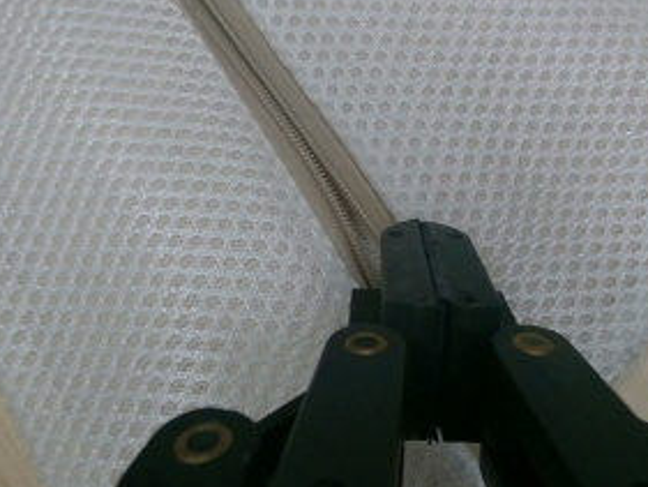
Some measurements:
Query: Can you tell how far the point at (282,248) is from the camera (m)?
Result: Approximately 0.100 metres.
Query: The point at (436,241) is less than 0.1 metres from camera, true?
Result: Yes.
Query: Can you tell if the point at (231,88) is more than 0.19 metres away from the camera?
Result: No.
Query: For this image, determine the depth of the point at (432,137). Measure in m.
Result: Approximately 0.112 metres.
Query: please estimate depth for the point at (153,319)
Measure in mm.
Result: Approximately 99 millimetres.
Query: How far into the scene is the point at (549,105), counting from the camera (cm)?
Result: Approximately 10.5 centimetres.
